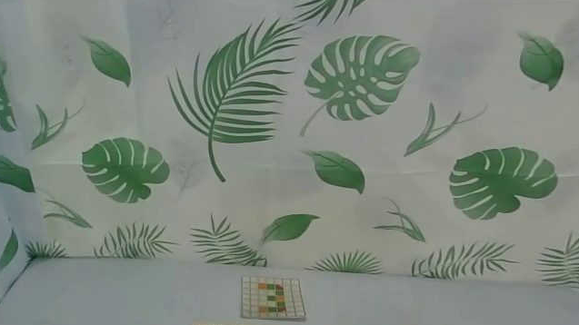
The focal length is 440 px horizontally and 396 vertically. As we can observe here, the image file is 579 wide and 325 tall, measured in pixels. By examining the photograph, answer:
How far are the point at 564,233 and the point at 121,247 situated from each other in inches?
29.78

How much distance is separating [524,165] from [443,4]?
0.29 metres

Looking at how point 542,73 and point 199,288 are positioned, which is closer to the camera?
point 542,73

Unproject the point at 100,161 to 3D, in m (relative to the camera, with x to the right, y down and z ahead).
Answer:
(-0.308, -0.002, 0.676)

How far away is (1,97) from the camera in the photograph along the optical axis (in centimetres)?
52.9

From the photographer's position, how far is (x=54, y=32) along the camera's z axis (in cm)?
58.3

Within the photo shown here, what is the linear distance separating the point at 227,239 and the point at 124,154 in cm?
26.4

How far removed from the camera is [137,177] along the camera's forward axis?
69.7 centimetres

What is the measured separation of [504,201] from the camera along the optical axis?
2.511ft

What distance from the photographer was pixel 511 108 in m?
0.68

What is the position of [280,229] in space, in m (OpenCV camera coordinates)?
(-0.018, 0.132, 0.791)

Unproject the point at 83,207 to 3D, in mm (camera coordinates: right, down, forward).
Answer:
(-366, 90, 731)

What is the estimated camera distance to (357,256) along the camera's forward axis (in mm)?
827

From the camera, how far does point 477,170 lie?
0.73 metres

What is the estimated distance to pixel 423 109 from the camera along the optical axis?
0.67m

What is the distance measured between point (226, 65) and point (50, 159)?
0.33m

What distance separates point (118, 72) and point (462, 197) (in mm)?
575

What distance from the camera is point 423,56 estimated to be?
0.64 m

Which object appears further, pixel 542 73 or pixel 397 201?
pixel 397 201

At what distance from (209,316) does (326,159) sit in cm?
33.6
